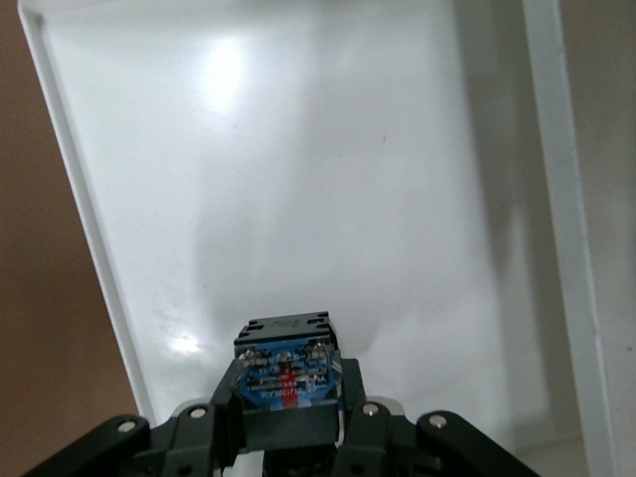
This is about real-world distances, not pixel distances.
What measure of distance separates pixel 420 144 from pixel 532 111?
0.191 feet

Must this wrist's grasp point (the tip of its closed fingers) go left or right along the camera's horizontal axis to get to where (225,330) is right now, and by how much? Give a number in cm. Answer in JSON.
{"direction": "left", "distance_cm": 3.8}

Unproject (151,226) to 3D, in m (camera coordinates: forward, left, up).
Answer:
(0.189, 0.083, 0.007)

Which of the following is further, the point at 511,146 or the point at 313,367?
the point at 511,146

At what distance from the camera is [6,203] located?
0.194m

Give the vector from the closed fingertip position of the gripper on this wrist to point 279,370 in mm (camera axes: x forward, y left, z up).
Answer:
(-36, 3, 17)

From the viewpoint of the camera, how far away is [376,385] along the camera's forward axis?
20.4 centimetres

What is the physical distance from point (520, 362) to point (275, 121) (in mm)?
180

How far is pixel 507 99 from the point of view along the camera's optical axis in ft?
0.619

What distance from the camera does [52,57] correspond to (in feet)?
0.578

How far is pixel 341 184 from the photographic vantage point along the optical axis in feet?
0.622

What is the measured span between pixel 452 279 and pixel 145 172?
0.162 meters

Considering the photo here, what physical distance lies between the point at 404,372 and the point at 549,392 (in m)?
0.082

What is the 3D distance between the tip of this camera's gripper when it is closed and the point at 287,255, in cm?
6.0

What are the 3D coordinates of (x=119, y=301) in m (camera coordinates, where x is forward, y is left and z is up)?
(0.189, 0.099, -0.030)

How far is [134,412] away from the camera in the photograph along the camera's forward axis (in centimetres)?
21.2

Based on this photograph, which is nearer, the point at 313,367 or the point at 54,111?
the point at 313,367

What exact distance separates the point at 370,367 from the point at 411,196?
92mm

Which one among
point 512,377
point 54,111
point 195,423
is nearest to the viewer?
point 195,423

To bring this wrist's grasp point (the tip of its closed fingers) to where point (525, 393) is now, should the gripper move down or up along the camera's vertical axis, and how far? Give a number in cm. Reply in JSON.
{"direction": "down", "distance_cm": 2.4}

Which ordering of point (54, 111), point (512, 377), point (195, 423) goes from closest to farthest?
point (195, 423) < point (54, 111) < point (512, 377)

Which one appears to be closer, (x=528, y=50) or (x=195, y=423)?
(x=195, y=423)

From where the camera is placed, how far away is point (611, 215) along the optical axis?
7.14 inches

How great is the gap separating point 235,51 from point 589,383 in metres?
0.233

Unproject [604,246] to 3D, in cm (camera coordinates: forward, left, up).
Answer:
(18.3, -13.7, -0.3)

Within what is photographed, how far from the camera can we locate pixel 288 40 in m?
0.179

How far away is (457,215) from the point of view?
19.4 centimetres
